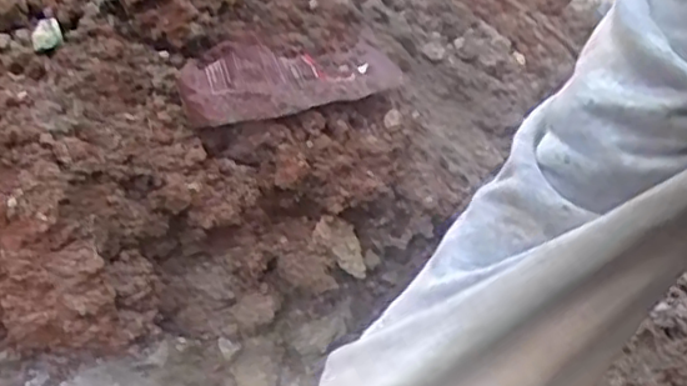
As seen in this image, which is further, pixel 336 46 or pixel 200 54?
pixel 336 46

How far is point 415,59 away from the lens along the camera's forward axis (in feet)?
1.828

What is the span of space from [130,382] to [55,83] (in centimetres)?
14.5

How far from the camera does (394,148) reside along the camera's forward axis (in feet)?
1.461

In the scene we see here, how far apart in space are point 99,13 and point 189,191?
10.1cm

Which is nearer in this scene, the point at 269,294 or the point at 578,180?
the point at 578,180

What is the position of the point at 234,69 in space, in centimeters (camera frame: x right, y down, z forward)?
(-5.3, -6.0, 38.2)

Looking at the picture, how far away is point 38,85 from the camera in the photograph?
345 millimetres

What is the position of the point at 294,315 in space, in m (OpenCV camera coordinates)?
(-0.026, 0.065, 0.419)

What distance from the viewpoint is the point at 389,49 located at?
51.4 centimetres

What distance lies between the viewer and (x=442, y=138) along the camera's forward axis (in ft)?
1.719

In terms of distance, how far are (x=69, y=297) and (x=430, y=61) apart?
33.0 cm

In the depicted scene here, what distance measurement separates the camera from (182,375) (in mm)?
395

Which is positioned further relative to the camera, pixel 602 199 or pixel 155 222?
pixel 155 222

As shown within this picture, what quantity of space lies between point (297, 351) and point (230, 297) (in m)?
0.051

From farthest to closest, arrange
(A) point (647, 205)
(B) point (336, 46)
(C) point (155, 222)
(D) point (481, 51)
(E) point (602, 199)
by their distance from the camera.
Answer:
(D) point (481, 51)
(B) point (336, 46)
(C) point (155, 222)
(E) point (602, 199)
(A) point (647, 205)

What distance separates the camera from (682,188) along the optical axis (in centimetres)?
26.5

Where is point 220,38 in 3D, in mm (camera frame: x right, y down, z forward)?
(-64, -80, 410)

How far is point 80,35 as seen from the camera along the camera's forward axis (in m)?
0.371

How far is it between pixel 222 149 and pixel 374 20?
189mm

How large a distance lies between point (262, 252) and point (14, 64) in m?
0.146

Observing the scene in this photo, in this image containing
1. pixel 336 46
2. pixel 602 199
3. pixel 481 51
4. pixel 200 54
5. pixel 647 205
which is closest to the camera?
pixel 647 205

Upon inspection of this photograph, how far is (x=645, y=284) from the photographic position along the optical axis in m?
0.285
